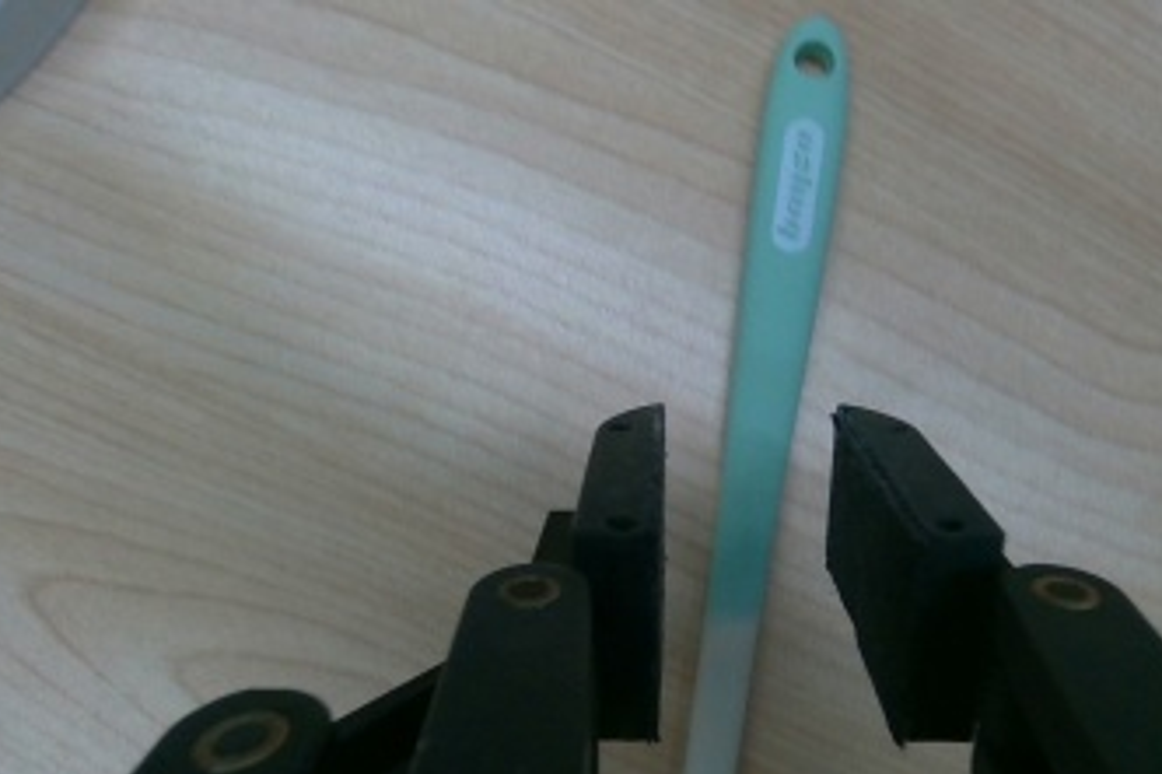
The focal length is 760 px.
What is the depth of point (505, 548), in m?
0.14
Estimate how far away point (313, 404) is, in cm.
13.7
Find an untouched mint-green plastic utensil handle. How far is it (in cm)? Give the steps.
Location: (778, 295)
Endpoints: (725, 424), (791, 434)
Size in the image = √((791 - 725)² + (434 - 424)²) = 67 px
Physical size ≈ 1.2 cm
Distance from the camera = focal length · physical size / size in the image = 760 · 1.2 / 67 = 13.6 cm
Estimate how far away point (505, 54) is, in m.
0.14
